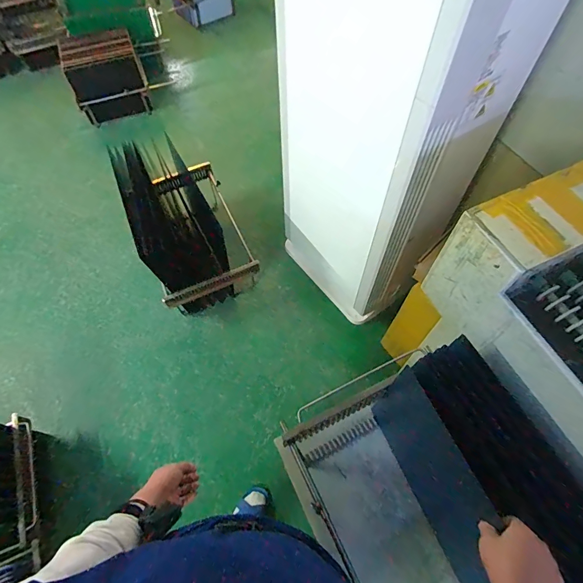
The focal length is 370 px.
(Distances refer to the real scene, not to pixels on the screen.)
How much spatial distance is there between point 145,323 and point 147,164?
739mm

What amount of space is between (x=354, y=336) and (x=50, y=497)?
1381 millimetres

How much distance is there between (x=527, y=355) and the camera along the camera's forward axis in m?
0.672

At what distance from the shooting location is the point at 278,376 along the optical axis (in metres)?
1.688

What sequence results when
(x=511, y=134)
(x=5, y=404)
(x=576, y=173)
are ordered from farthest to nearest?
(x=5, y=404) → (x=511, y=134) → (x=576, y=173)

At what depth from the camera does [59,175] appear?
2.327 metres

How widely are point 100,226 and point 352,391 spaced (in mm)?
1830

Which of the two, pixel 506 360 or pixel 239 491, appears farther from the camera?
pixel 239 491

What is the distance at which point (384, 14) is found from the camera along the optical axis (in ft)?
2.583

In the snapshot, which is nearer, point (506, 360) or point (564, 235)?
point (564, 235)

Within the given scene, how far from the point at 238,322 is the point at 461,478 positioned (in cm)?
117.7

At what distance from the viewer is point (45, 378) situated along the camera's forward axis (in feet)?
5.504

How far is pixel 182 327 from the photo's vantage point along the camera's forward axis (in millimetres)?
1770

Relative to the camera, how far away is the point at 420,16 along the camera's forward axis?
0.715 meters

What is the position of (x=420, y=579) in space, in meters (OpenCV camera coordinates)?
(0.313, 0.696, 0.897)

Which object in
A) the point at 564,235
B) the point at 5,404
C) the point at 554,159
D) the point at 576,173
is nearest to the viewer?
the point at 564,235

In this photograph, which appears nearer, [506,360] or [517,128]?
[506,360]

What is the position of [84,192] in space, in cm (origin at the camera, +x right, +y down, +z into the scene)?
(-123.0, -58.9, 220.7)

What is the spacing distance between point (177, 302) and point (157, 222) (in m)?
0.366

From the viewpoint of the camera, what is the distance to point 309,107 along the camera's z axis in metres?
1.191

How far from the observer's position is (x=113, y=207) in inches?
83.16

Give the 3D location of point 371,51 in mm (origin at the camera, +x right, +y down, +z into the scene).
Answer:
(191, -575, 890)

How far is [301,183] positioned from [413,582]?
1.279 meters
